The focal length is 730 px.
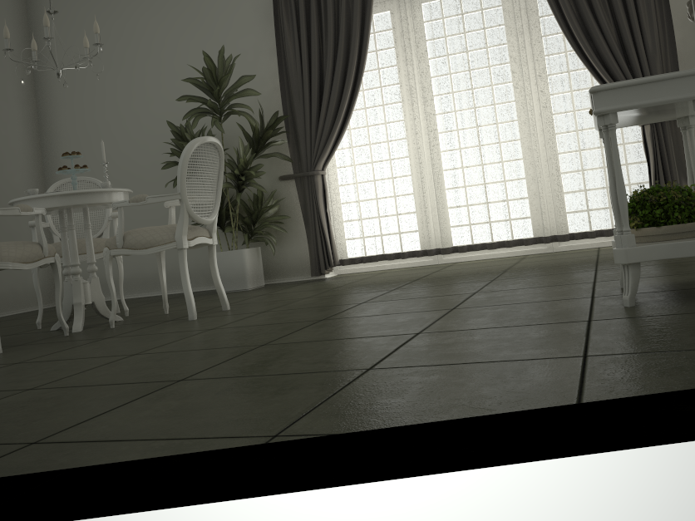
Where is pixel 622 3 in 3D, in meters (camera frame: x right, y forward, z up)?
(2.09, 5.43, 1.95)

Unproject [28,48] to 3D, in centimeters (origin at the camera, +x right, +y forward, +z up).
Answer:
(-335, 757, 222)

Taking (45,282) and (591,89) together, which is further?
(45,282)

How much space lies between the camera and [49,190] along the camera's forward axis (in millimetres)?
5482

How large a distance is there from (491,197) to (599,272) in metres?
2.13

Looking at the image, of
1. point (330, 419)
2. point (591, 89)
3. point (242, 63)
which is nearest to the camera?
point (330, 419)

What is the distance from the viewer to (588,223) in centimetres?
579

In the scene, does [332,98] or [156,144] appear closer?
[332,98]

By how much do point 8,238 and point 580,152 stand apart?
5.36 m

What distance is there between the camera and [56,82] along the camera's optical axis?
7514 mm

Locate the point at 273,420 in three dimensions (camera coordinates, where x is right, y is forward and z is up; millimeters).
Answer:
(-161, 1650, -350)

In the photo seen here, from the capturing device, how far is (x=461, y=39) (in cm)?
602

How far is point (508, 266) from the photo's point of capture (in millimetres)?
5312

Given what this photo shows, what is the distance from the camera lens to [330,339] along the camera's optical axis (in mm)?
2781

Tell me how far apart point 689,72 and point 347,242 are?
13.9 feet

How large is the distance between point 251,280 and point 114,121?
239cm

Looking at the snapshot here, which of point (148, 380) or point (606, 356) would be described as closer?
point (606, 356)

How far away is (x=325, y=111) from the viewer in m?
6.25

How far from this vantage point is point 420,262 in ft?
21.7

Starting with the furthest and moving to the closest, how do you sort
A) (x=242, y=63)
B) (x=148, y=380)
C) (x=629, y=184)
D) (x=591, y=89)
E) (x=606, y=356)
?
(x=242, y=63)
(x=629, y=184)
(x=591, y=89)
(x=148, y=380)
(x=606, y=356)

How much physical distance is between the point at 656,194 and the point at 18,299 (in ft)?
20.5

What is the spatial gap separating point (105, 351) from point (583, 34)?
13.9ft

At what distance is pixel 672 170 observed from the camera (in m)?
5.43
